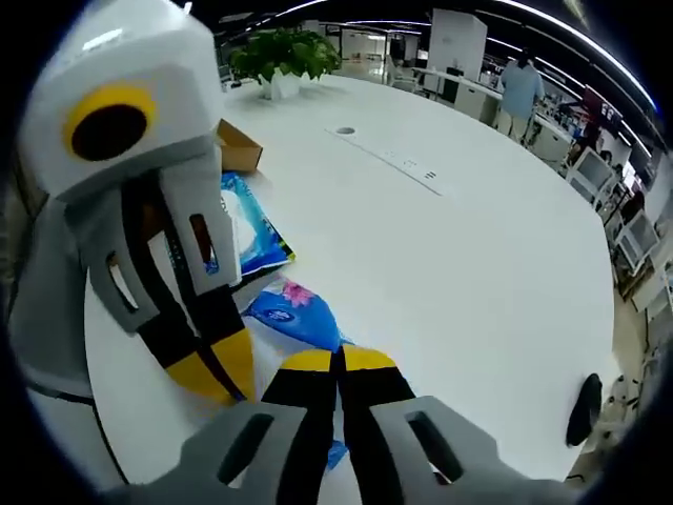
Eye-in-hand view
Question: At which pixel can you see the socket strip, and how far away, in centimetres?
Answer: column 400, row 163, 34 cm

